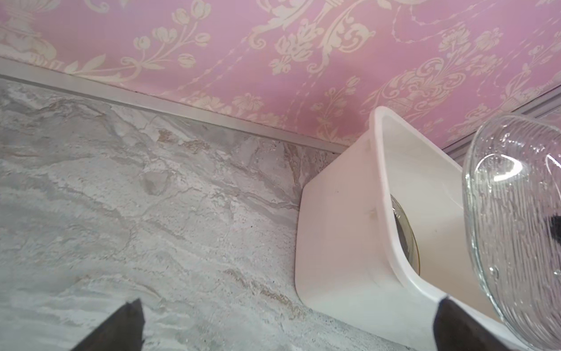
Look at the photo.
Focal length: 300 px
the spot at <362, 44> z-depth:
0.41m
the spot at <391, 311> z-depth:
0.35m
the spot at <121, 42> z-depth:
0.34m
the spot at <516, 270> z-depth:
0.21m
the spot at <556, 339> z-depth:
0.21m
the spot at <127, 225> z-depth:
0.32m
